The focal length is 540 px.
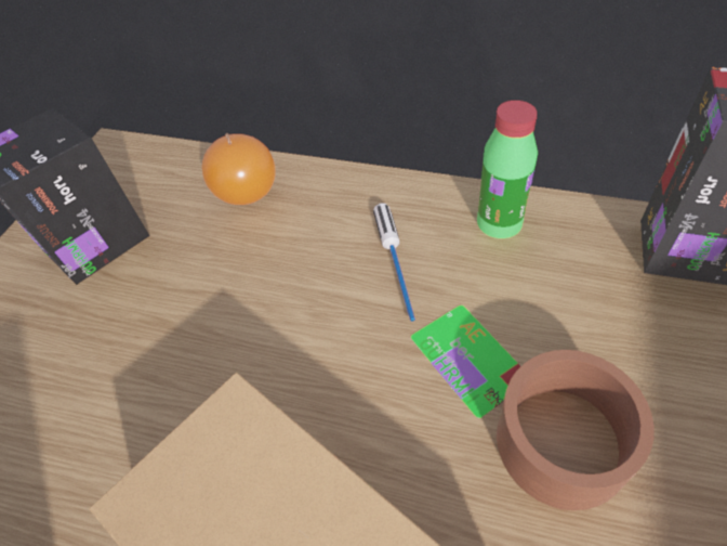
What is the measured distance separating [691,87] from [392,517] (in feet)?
7.44

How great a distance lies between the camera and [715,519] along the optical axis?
0.33 m

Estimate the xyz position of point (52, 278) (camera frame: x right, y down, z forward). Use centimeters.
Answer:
(-27.9, 0.5, 50.6)

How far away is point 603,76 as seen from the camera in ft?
6.78

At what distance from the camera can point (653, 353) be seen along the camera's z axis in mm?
402

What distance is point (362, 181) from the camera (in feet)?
1.81

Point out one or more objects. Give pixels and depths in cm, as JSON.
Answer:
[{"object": "screwdriver", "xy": [391, 244], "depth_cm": 48.2}, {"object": "bottle", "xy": [507, 170], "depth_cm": 42.5}, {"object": "card", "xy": [467, 359], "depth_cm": 41.4}]

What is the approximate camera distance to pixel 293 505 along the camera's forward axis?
0.29 meters

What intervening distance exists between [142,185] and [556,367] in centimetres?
44.8

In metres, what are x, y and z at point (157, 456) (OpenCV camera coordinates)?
(-0.115, 0.103, 0.312)

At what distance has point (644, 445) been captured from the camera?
0.31 m

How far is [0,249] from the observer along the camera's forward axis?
0.54 meters

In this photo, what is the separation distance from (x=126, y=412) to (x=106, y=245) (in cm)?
16.2

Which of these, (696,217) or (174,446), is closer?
(174,446)

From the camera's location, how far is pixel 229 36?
247.5 cm

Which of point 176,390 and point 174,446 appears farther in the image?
point 176,390

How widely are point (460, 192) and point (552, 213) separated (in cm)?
9.1
